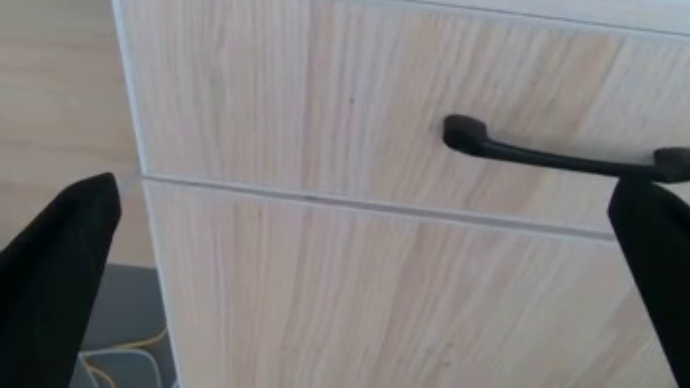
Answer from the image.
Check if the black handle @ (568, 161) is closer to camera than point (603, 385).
Yes
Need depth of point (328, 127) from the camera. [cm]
34.9 cm
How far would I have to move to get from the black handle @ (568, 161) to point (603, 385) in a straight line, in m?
0.272 m
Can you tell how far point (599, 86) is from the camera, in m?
0.316 m
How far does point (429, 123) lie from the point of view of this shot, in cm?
34.2 cm
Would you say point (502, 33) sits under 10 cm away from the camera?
No
